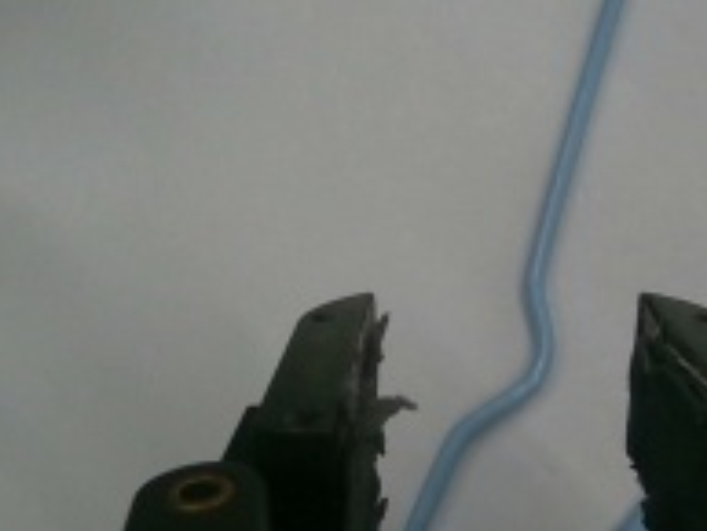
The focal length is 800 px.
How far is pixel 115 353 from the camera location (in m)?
0.199

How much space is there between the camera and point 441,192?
7.51 inches

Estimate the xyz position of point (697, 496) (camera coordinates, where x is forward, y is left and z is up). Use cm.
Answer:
(7.6, -3.5, -2.3)

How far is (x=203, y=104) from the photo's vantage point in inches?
8.53

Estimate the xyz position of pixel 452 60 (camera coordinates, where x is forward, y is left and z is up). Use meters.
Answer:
(0.202, -0.025, 0.051)

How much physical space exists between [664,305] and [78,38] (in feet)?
0.631

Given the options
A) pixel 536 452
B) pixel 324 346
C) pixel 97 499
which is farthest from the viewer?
pixel 97 499

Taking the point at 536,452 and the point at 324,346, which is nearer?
the point at 324,346

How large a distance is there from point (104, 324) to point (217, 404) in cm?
3.8

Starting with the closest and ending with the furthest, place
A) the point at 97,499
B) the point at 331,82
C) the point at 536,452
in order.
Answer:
the point at 536,452
the point at 97,499
the point at 331,82

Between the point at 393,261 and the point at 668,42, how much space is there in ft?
0.279

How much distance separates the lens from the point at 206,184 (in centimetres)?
20.8

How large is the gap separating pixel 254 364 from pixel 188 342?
0.059ft

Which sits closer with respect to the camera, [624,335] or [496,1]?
[624,335]

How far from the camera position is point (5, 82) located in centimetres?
23.6

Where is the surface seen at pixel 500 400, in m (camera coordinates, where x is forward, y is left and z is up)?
(0.169, -0.032, -0.029)

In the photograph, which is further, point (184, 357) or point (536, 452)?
point (184, 357)

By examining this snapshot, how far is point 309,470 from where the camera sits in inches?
2.93

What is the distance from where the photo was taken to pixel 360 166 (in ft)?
0.652

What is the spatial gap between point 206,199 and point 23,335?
0.057m

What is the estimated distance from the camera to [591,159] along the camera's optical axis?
18.4 cm

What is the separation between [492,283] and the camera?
18.0 cm

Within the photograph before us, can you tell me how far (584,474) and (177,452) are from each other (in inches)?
3.63
